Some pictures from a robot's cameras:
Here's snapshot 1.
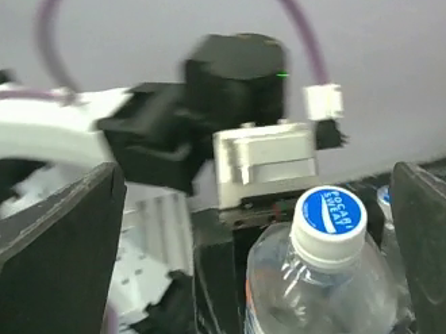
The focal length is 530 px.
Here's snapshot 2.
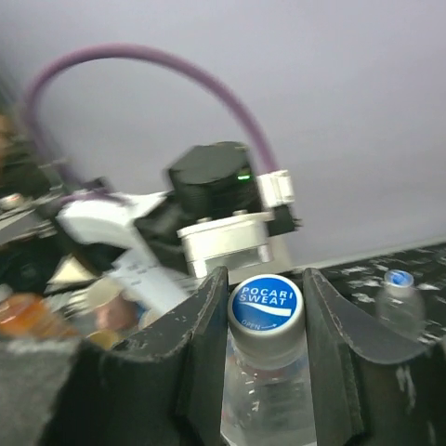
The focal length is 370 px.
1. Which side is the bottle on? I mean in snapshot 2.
right
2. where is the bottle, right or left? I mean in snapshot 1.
right
